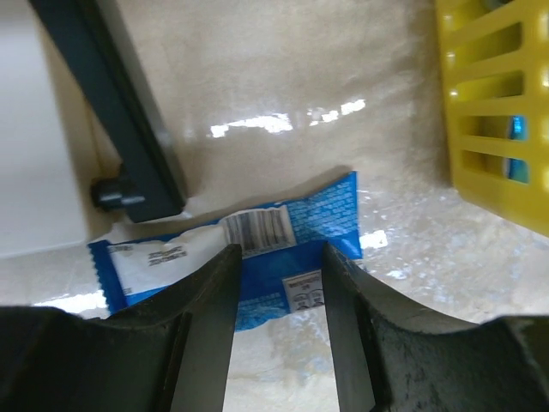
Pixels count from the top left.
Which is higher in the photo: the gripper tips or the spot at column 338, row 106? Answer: In the photo, the spot at column 338, row 106 appears higher than the gripper tips.
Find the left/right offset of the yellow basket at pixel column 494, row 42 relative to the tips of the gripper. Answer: Close to 0.076 meters to the right.
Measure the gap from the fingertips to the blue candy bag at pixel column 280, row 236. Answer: The blue candy bag at pixel column 280, row 236 is 0.007 meters away.
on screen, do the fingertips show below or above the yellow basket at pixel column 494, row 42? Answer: The fingertips appear below the yellow basket at pixel column 494, row 42 in the camera image.
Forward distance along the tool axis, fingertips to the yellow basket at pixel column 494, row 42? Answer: Around 0.038 meters forward.
